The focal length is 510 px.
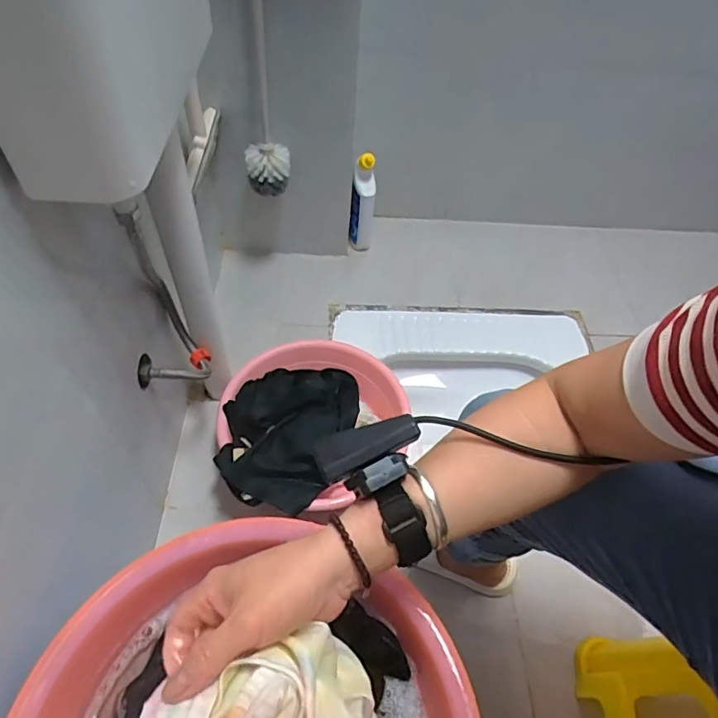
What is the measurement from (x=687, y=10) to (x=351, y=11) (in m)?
0.477

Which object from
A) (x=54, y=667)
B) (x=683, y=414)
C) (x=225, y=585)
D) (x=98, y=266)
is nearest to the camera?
(x=683, y=414)

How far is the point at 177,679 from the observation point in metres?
0.279

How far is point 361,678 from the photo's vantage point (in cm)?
34.9

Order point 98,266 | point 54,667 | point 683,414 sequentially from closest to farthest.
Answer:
point 683,414, point 54,667, point 98,266

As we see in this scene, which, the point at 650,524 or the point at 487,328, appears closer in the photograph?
the point at 650,524

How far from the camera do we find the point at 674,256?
4.441 feet

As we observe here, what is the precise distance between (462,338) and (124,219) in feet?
2.341

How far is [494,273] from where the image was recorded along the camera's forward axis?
133.6 centimetres

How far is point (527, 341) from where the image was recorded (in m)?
1.036

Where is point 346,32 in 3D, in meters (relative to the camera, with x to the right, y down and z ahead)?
(-0.021, -0.537, 0.839)

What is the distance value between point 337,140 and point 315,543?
863 millimetres

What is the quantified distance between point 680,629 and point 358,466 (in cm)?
30.2

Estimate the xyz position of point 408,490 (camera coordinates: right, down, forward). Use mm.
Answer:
(32, 85, 331)

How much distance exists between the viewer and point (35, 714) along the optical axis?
37.9 cm

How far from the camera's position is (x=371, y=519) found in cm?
32.3

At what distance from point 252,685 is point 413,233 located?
109.6 centimetres

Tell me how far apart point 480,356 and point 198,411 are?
0.557 meters

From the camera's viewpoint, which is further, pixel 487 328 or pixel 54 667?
pixel 487 328

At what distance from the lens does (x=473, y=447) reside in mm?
345

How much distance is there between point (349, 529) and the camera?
0.316 m

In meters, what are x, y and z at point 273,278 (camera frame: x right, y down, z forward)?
(-0.197, -0.185, 1.171)

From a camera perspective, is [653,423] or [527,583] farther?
[527,583]
